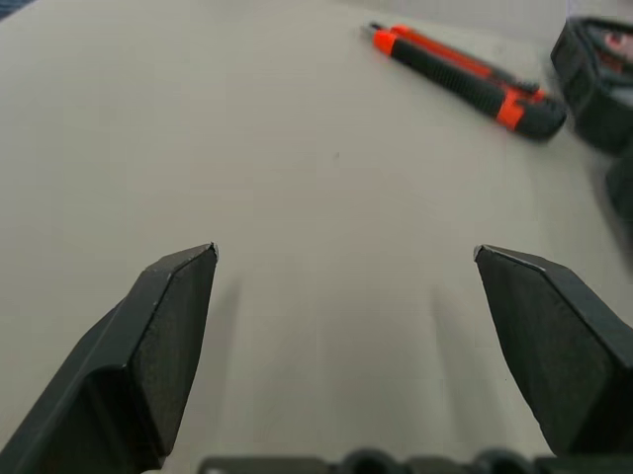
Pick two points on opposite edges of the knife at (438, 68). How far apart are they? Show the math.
Real size ≈ 13.8 cm
Edge pixels: (371, 38), (561, 124)
Size in the image = √((561 − 371)² + (124 − 38)²) = 209 px
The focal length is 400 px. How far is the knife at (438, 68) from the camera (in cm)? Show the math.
Distance = focal length × real size ÷ size in the image = 400 × 13.8 ÷ 209 = 26.4 cm
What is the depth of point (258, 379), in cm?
12.0
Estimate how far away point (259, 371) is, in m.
0.12
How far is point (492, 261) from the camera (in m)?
0.10
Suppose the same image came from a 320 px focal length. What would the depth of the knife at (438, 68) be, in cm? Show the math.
Distance = focal length × real size ÷ size in the image = 320 × 13.8 ÷ 209 = 21.1 cm
